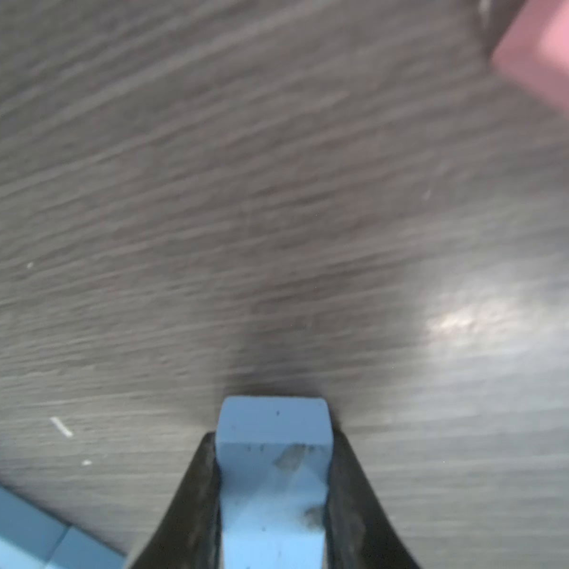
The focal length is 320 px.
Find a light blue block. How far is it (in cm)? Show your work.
Location: (273, 435)
Edge pixels: (221, 482), (327, 482)
Apparent size = 327 - 221 = 106 px
True size ≈ 2.5 cm
Depth = focal length · true size / apparent size = 320 · 2.5 / 106 = 7.5 cm
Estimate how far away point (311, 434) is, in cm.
7.7
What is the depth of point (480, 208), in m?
0.062
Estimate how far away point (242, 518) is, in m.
0.079
